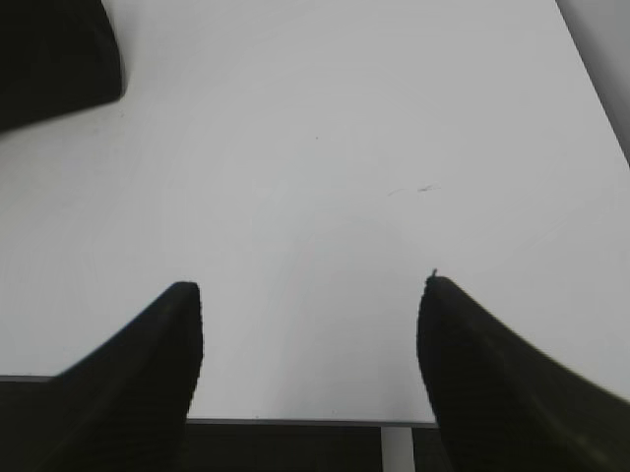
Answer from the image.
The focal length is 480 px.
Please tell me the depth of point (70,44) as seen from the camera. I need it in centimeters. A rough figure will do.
around 30 cm
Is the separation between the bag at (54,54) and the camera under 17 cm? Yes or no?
no
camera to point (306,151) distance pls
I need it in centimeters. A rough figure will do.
around 32 cm
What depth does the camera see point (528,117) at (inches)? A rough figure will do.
around 13 in
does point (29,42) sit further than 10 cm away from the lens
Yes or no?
yes
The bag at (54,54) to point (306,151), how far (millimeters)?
around 169 mm
